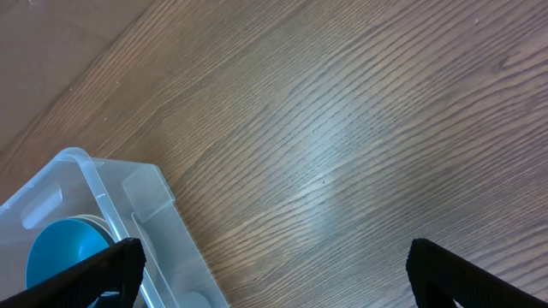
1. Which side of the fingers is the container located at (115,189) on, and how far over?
left by 18.8 cm
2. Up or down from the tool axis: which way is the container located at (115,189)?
down
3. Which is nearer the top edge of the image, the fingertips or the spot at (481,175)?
the spot at (481,175)
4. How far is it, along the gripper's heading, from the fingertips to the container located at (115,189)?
20.9 cm
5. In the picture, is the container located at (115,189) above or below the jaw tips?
above
